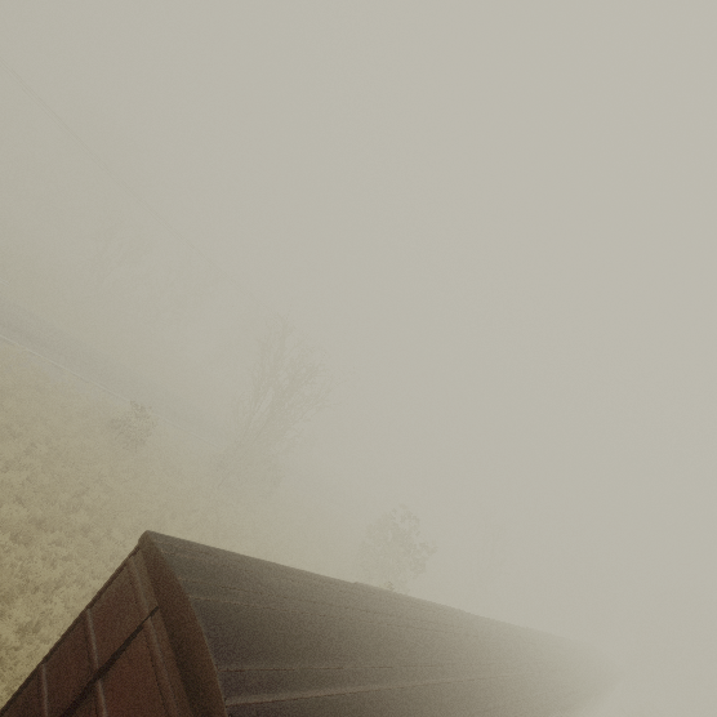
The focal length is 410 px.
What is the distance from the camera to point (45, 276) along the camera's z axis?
32.6 meters

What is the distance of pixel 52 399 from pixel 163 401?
11044 mm

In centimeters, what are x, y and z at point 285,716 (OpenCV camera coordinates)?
(-72, 350, 381)

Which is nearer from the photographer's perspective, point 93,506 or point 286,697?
point 286,697

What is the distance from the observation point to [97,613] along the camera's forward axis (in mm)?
4843

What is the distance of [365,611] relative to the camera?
7371 millimetres

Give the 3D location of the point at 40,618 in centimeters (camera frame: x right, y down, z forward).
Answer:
(-727, 596, 876)

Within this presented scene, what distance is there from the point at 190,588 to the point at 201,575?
451 millimetres

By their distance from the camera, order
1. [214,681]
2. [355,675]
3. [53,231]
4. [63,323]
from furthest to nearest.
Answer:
[53,231] > [63,323] > [355,675] > [214,681]

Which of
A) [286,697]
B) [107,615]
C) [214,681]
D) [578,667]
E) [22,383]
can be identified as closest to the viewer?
[214,681]

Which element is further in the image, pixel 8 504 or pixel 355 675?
pixel 8 504

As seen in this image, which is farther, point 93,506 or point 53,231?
point 53,231

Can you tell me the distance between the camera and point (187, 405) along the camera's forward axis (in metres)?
32.8

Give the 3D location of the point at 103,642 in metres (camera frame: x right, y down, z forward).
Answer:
(-3.00, 3.36, 4.54)

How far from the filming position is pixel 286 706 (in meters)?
3.92

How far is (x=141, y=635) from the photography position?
4.32m

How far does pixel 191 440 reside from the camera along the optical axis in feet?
88.3

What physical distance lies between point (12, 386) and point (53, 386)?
3.42m

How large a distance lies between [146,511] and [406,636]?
41.5 ft

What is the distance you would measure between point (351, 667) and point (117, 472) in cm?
1400
